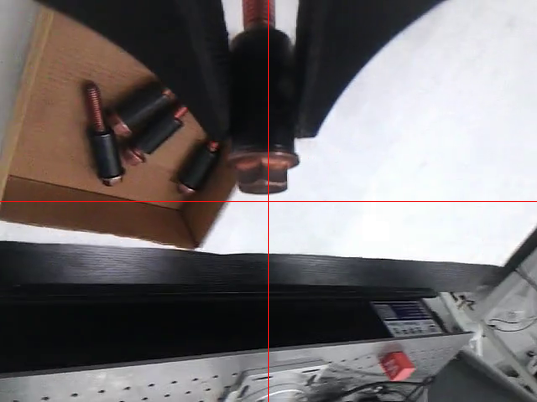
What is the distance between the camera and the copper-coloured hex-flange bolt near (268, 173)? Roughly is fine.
4 in.

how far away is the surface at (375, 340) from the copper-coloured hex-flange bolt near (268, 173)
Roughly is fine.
21 in.

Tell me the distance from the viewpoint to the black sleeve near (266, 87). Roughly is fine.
4 in.

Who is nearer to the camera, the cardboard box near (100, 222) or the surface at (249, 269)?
The cardboard box near (100, 222).

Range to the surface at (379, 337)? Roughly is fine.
23 in.

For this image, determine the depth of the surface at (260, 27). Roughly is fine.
4 in.

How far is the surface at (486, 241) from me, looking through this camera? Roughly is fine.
23 in.

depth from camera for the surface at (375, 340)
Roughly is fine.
23 in.

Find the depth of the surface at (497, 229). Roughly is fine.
23 in.

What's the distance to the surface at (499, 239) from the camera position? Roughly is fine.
24 in.

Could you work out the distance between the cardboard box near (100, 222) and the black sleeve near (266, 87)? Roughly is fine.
10 in.

